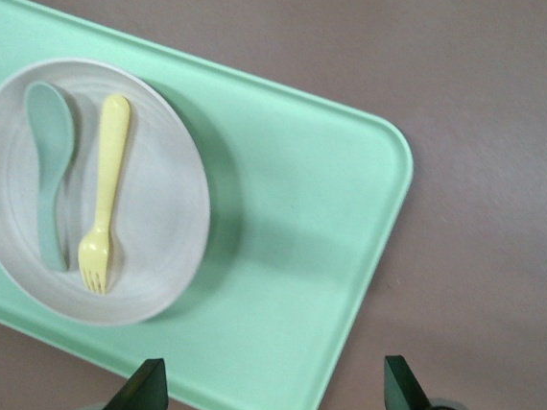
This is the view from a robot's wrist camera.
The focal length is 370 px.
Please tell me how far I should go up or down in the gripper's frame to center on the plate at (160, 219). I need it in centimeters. Up by 5.3 cm.
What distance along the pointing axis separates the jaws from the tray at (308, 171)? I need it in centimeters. 10.9 cm.
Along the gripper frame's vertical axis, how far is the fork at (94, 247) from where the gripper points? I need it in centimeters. Up by 3.1 cm.
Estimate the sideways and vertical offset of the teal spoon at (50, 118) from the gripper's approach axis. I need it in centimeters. Left by 16.8 cm; up by 12.7 cm.
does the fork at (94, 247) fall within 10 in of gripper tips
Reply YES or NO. YES.
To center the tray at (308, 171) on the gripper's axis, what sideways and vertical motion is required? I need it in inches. Right by 0.7 in; up by 3.5 in.
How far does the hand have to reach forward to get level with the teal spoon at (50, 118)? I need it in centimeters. 11.8 cm.
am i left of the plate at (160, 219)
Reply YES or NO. NO.
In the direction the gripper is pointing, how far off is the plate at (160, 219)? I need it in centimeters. 13.3 cm.
